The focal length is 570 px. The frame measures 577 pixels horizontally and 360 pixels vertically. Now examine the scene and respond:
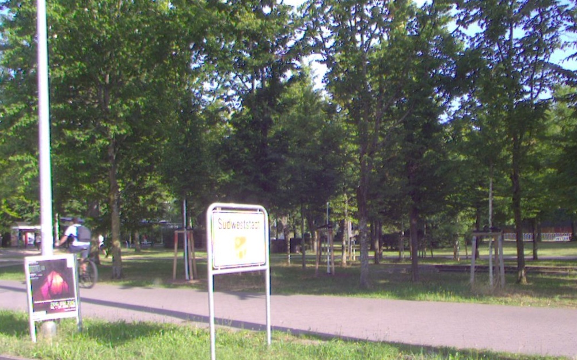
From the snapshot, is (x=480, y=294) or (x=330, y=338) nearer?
(x=330, y=338)

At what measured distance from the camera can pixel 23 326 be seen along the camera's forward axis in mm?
9385

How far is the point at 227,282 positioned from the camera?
1602 centimetres

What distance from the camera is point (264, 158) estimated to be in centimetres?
1429

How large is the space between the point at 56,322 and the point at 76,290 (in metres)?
0.58

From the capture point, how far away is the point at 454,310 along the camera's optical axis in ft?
29.9

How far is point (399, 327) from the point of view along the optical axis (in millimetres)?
7881

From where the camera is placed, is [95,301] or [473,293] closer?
[473,293]

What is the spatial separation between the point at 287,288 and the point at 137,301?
10.9 feet

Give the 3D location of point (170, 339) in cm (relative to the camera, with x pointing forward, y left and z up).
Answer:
(758, 159, -207)

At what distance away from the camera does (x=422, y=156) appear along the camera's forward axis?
15.9m

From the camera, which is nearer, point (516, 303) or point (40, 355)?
point (40, 355)

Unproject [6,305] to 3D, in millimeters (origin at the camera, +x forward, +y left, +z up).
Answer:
(12169, 5910, -2547)

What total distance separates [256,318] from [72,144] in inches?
493

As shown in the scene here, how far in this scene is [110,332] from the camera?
8200mm

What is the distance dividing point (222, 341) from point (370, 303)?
381 cm

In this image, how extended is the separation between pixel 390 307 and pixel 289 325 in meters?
2.16

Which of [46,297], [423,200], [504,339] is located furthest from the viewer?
[423,200]

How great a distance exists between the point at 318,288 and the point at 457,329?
231 inches

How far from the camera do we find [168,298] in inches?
475

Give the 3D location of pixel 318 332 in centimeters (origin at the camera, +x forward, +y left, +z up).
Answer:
(755, -41, -200)

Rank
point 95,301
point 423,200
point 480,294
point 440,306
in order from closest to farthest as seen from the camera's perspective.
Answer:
1. point 440,306
2. point 480,294
3. point 95,301
4. point 423,200

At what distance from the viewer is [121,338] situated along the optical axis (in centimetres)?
792
